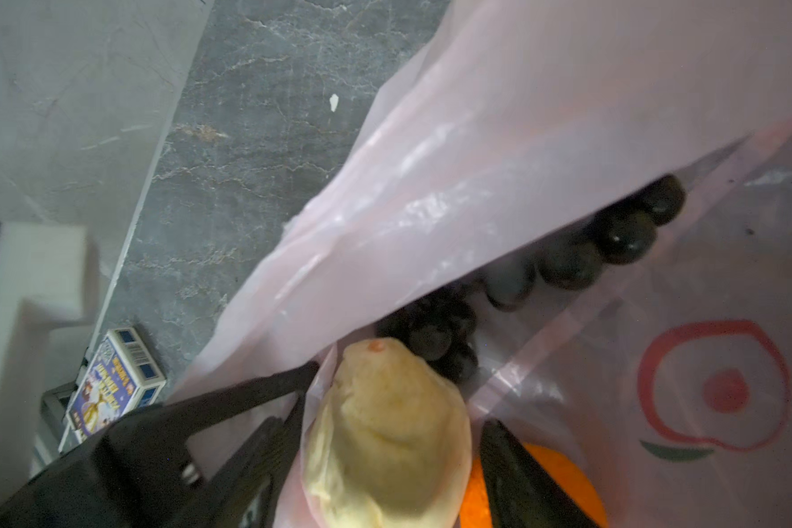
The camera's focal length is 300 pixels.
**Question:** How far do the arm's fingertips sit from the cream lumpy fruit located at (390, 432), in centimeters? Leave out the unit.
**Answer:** 0.9

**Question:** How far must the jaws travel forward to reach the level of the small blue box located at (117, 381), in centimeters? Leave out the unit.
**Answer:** 10.7

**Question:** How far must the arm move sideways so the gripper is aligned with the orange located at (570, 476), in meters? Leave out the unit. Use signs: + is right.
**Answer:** 0.076

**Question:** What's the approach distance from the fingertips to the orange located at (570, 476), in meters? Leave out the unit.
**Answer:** 0.008

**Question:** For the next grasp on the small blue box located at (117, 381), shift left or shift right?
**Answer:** left

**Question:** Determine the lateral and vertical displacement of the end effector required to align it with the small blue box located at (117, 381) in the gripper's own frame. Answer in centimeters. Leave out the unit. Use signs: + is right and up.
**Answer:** (-20.1, -9.4)

